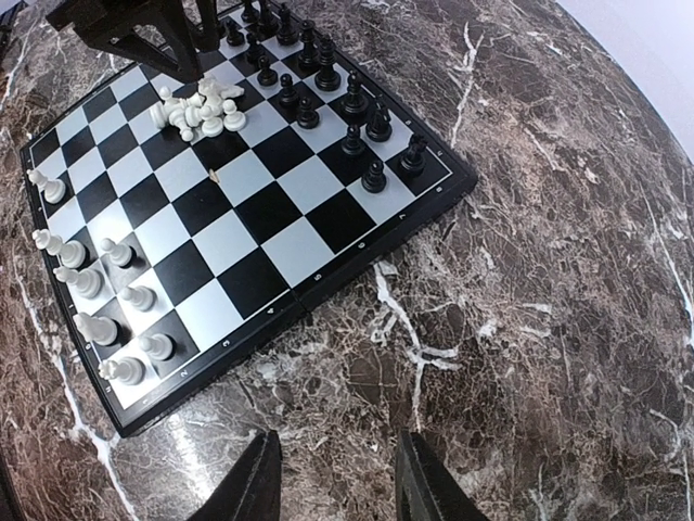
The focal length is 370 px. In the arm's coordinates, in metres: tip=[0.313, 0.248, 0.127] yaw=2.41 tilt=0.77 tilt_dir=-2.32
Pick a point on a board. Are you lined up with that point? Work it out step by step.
Board: pixel (240, 254)
Where the gripper would land if lowered straight down: (335, 413)
Error right in the picture ≈ -0.057 m
Error up in the picture ≈ 0.092 m
Picture right, in the arm's axes = (cos(yaw), sin(yaw)) = (cos(2.41), sin(2.41)) = (-0.744, 0.668)
Picture up, in the arm's axes = (-sin(yaw), cos(yaw)) = (-0.668, -0.744)
Move = error right × picture right + error up × picture up = -0.057 × (-0.744, 0.668) + 0.092 × (-0.668, -0.744) = (-0.019, -0.107) m
New position = tip + move = (0.313, 0.248) + (-0.019, -0.107) = (0.294, 0.141) m
Distance to move = √((-0.019)² + (-0.107)²) = 0.109 m
Lined up (within 0.02 m)? 0.109 ≥ 0.02, so no
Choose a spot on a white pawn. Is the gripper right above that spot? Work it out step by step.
White pawn: pixel (157, 346)
Where the gripper would land if lowered straight down: (335, 413)
Error right in the picture ≈ -0.099 m
Error up in the picture ≈ 0.034 m
Picture right, in the arm's axes = (cos(yaw), sin(yaw)) = (cos(2.41), sin(2.41)) = (-0.744, 0.668)
Picture up, in the arm's axes = (-sin(yaw), cos(yaw)) = (-0.668, -0.744)
Move = error right × picture right + error up × picture up = -0.099 × (-0.744, 0.668) + 0.034 × (-0.668, -0.744) = (0.051, -0.091) m
New position = tip + move = (0.313, 0.248) + (0.051, -0.091) = (0.364, 0.157) m
Distance to move = √(0.051² + (-0.091)²) = 0.104 m
Lined up (within 0.02 m)? 0.104 ≥ 0.02, so no
